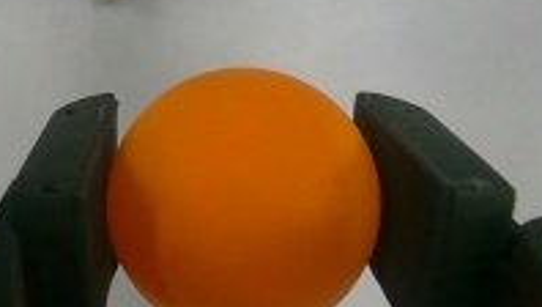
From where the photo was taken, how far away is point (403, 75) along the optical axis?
228 millimetres

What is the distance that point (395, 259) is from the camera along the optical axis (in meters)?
0.091

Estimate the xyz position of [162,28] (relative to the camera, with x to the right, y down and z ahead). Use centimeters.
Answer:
(-4.2, -4.8, 22.7)

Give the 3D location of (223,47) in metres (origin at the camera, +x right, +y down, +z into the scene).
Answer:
(-0.019, -0.040, 0.227)

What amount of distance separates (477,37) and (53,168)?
0.617ft

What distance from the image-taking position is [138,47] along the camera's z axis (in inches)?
8.92

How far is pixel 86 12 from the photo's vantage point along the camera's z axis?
22.7cm

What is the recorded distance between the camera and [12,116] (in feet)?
0.737

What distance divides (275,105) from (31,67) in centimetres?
16.6

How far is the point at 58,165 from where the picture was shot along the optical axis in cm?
8.0

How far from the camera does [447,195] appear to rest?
78 mm

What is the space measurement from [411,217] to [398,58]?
0.497 ft

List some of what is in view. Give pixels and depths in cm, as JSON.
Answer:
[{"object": "orange ball", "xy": [242, 223], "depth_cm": 8.3}]

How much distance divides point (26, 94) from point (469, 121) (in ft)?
0.553

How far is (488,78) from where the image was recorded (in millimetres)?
228

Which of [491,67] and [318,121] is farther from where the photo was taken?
[491,67]
